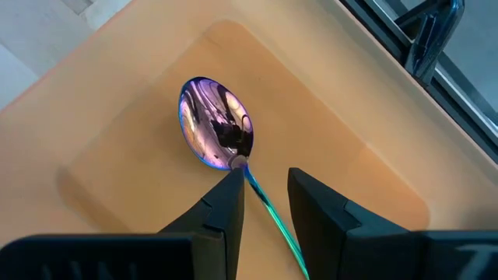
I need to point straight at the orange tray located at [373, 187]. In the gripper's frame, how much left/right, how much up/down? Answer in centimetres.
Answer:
Right by 8.9 centimetres / down by 5.0 centimetres.
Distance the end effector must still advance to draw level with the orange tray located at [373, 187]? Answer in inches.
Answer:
About 3.1 inches.
